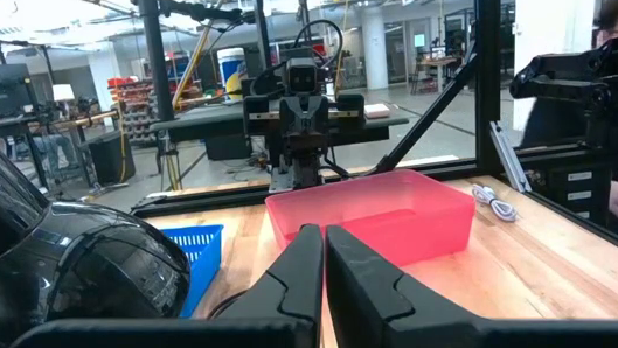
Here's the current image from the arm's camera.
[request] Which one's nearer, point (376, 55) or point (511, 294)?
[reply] Point (511, 294).
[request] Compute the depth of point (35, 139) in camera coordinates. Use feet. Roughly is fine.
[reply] Around 11 ft.
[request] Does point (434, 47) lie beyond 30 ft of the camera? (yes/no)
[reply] No.
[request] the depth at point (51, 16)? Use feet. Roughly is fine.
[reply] Around 13 ft.
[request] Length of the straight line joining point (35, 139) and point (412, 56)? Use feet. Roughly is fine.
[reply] Around 13 ft.
